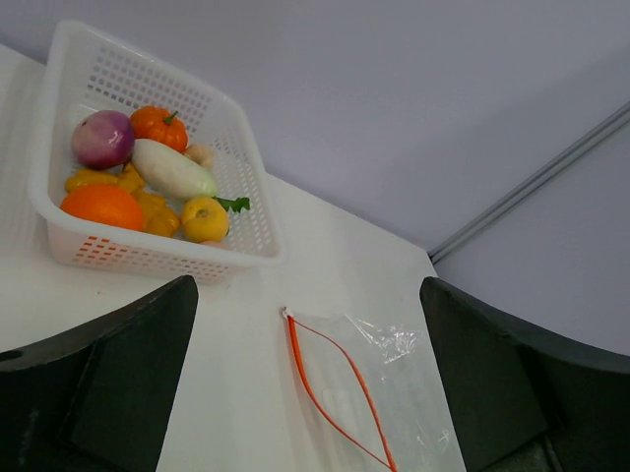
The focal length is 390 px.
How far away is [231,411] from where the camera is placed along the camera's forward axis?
1.324 feet

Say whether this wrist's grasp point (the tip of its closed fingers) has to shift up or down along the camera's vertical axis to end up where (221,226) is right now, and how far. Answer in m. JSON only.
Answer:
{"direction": "up", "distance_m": 0.036}

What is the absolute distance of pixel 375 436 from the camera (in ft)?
1.688

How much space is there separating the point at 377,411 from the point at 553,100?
2.307ft

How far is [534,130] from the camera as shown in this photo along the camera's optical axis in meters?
0.830

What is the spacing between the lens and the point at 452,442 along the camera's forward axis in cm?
61.4

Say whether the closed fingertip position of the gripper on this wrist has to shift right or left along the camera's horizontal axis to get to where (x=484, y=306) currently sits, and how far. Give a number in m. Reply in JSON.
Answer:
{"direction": "right", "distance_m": 0.052}

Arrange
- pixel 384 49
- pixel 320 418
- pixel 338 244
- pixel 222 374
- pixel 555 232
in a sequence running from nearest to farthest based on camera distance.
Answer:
pixel 222 374, pixel 320 418, pixel 384 49, pixel 338 244, pixel 555 232

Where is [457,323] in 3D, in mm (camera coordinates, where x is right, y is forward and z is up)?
(43, 117, -26)

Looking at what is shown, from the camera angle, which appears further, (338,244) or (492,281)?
(492,281)

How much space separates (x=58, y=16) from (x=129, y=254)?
387 mm

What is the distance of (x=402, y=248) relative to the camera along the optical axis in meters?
0.978

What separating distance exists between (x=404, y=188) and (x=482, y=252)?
308mm

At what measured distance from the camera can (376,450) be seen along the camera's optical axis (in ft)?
1.639

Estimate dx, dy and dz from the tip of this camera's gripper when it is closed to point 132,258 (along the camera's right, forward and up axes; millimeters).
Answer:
(-183, 234, 1)

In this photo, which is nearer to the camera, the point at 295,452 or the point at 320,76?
the point at 295,452

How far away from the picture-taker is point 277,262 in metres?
0.442

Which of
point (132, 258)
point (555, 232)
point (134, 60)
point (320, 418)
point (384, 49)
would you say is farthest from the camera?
point (555, 232)

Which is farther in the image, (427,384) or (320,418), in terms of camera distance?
(427,384)

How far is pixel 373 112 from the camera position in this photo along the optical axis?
2.368 feet

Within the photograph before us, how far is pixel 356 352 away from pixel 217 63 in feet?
1.657

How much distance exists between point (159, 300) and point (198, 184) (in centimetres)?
41.6

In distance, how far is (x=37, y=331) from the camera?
0.333m

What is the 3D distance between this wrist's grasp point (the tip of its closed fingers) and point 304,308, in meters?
0.444

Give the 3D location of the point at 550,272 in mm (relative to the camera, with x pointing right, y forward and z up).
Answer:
(537, 872, -76)

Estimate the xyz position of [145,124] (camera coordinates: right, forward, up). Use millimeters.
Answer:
(-237, 527, 159)

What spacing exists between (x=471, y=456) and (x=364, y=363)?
0.507 metres
